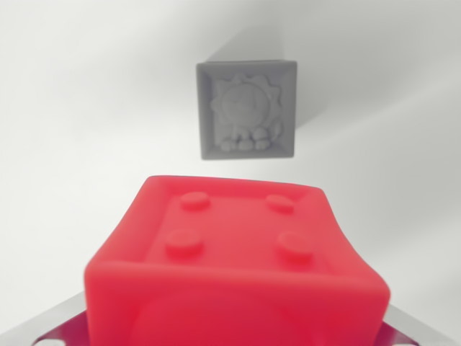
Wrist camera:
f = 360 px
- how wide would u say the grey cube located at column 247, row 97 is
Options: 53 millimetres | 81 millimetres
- 53 millimetres
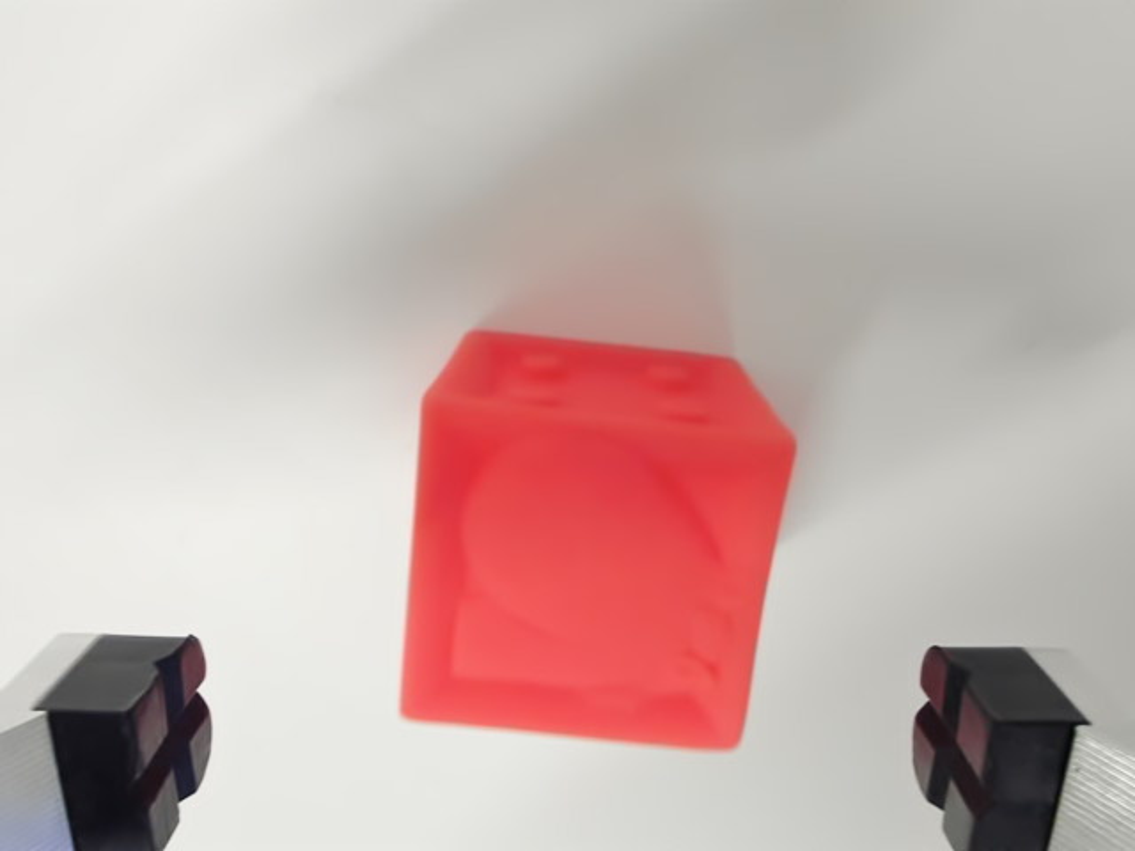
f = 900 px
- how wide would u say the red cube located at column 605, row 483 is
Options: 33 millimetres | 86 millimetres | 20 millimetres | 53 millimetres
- 53 millimetres
